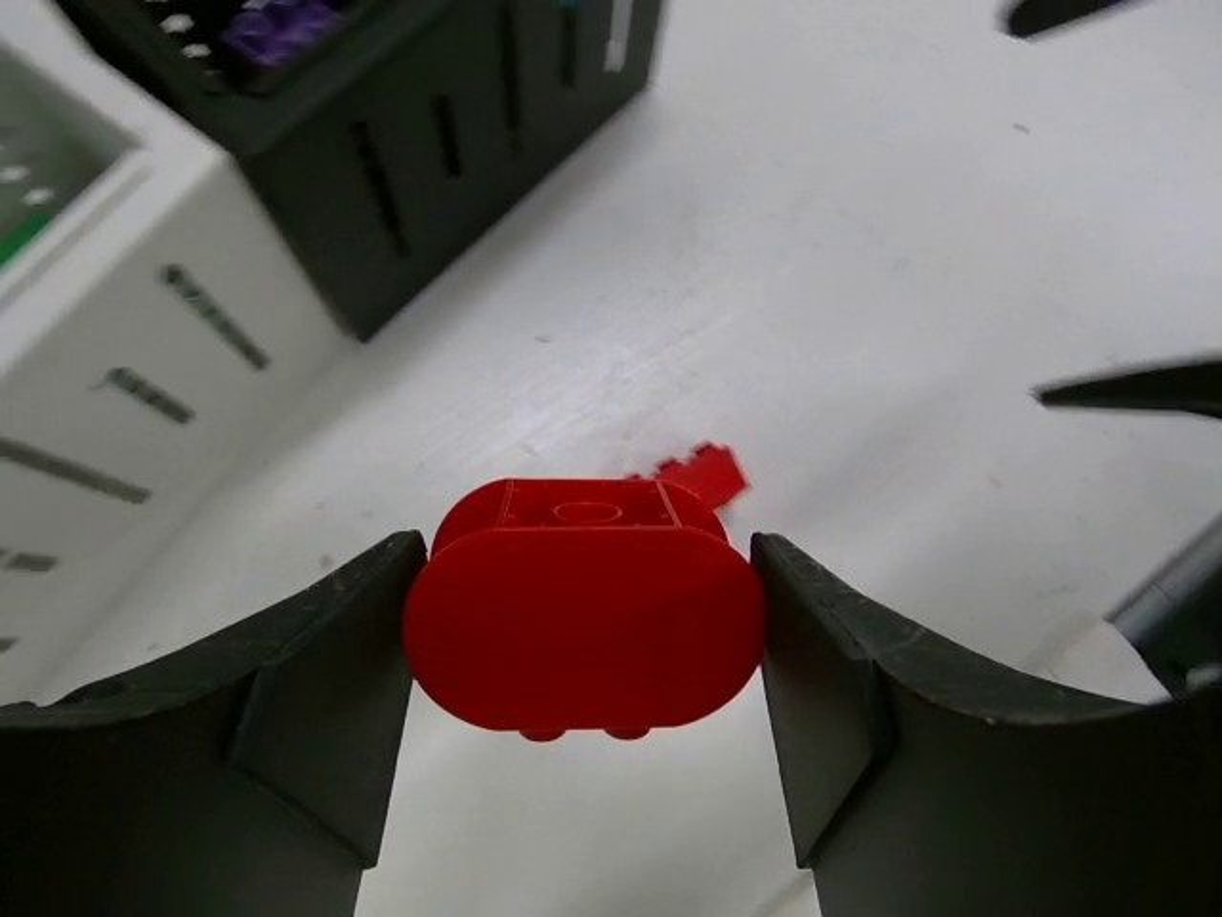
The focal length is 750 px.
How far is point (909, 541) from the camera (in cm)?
32.1
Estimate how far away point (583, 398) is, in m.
0.323
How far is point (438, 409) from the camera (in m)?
0.316
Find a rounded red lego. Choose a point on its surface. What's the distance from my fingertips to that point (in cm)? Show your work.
Where the fingertips would meet: at (587, 550), depth ≈ 14.9 cm
Rounded red lego: at (583, 608), depth ≈ 12.0 cm
Forward = object depth - fingertip depth = 12.0 - 14.9 = -2.9 cm
Right of the fingertips ≈ 0.1 cm
Down from the fingertips ≈ 0.6 cm
Total distance = sqrt(forward^2 + right^2 + down^2) = sqrt((-2.9)^2 + 0.1^2 + 0.6^2) = 3.0 cm
